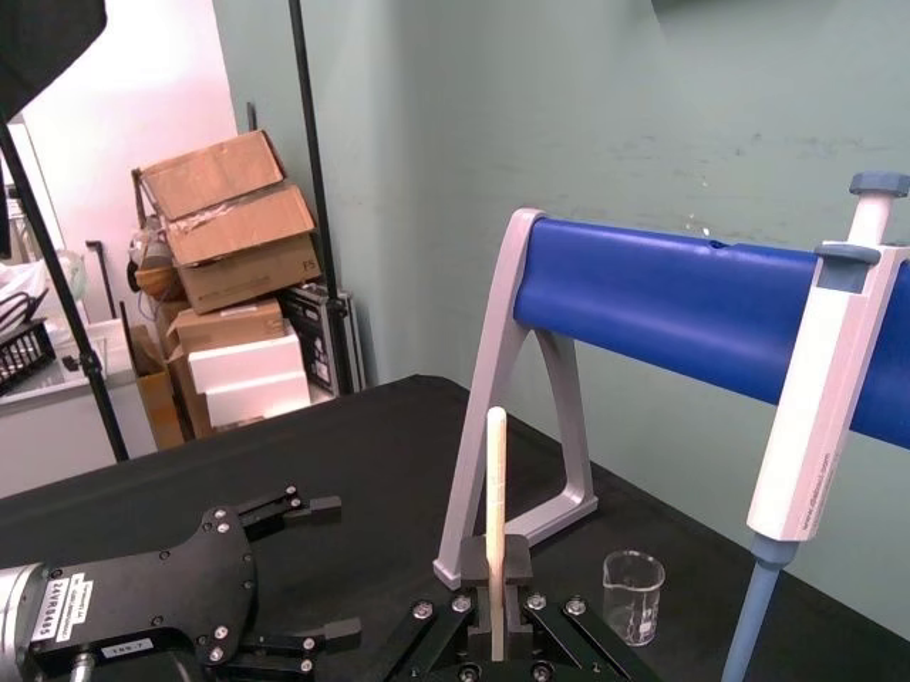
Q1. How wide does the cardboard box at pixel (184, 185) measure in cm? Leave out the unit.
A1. 14.9

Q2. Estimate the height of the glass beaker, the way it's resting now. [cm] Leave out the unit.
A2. 4.9

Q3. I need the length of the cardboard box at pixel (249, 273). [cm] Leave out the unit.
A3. 38.2

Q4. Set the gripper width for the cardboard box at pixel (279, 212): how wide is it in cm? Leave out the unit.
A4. 12.8

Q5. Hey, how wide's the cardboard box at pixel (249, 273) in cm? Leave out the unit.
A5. 14.8

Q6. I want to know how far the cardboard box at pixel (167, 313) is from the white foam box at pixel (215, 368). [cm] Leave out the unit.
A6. 48.6

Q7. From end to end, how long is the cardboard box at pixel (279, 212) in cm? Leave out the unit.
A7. 38.6

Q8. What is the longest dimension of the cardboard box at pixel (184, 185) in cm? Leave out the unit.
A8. 34.6

